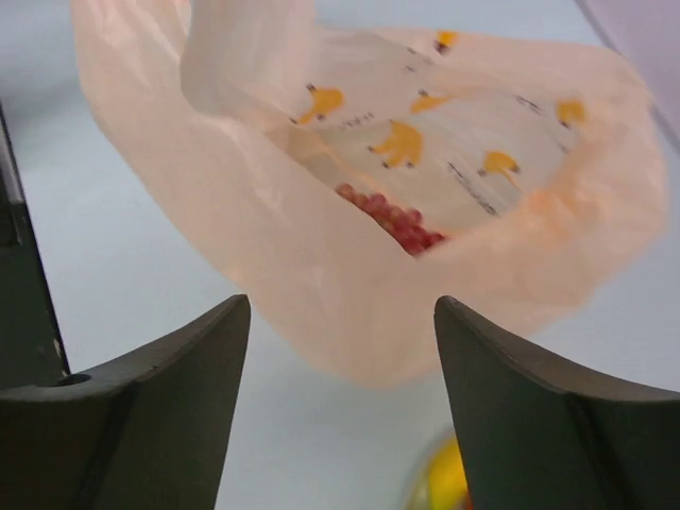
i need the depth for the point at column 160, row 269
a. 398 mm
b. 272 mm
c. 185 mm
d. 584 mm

a.

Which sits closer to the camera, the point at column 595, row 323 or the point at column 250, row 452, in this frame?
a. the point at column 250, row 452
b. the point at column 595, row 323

a.

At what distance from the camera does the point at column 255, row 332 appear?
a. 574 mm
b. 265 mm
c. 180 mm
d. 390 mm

d.

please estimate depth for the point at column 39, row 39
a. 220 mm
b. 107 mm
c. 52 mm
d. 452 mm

d.

